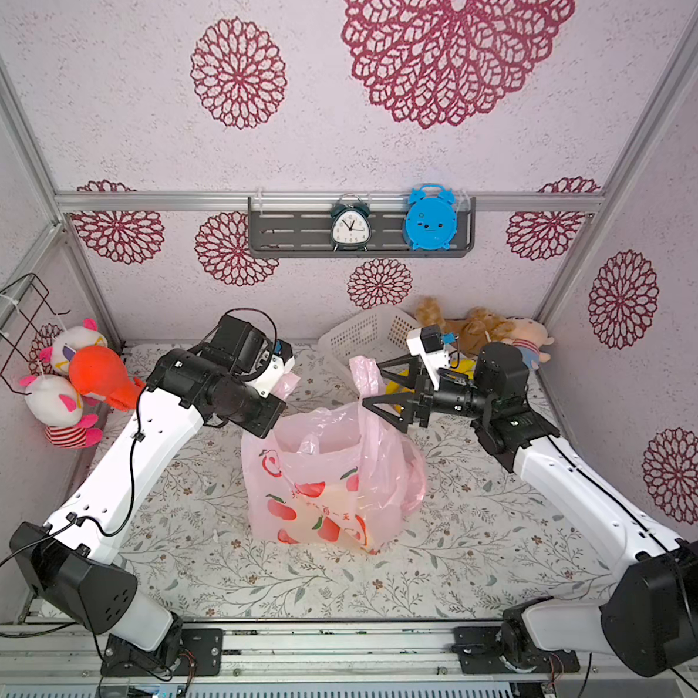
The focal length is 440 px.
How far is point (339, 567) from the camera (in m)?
0.85
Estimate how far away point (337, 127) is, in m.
0.85
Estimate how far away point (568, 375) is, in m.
1.14
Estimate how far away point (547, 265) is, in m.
1.10
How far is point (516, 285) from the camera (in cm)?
114.6
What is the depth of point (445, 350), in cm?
63.1
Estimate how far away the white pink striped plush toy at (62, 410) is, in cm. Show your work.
Physical size ≈ 9.1 cm
Opposite edges: (42, 424), (81, 397)
Size in pixels = √((81 − 42)² + (424 − 397)²) = 47 px
Distance = focal length × physical size ÷ size in pixels = 440 × 9.1 ÷ 47 = 85.2 cm
